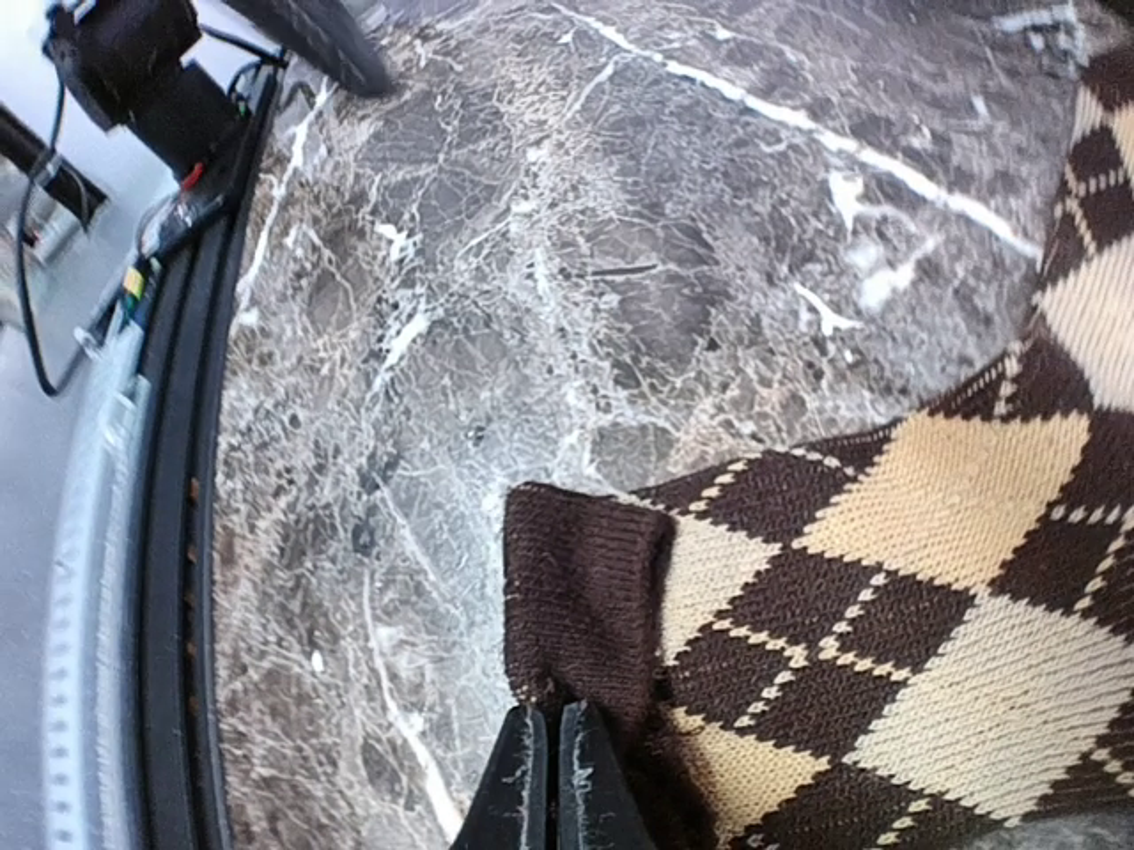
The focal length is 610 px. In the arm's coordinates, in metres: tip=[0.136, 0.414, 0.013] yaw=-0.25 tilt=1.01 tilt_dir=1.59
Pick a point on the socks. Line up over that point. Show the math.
Socks: pixel (851, 567)
Going straight down, the gripper lands at: (552, 734)
Offset right in the image ≈ 0.053 m
Offset up in the image ≈ 0.024 m
Image right, in the arm's axes = (cos(yaw), sin(yaw)) = (cos(-0.25), sin(-0.25)) = (0.969, -0.247)
Image up, in the arm's axes = (-sin(yaw), cos(yaw)) = (0.247, 0.969)
Move = offset right * image right + offset up * image up = 0.053 * (0.969, -0.247) + 0.024 * (0.247, 0.969) = (0.057, 0.010) m
Target = tip + move = (0.136, 0.414) + (0.057, 0.010) = (0.193, 0.424) m
Length of the move = sqrt(0.057^2 + 0.010^2) = 0.058 m
Lined up to begin with (within 0.02 m)? 0.058 >= 0.02, so no
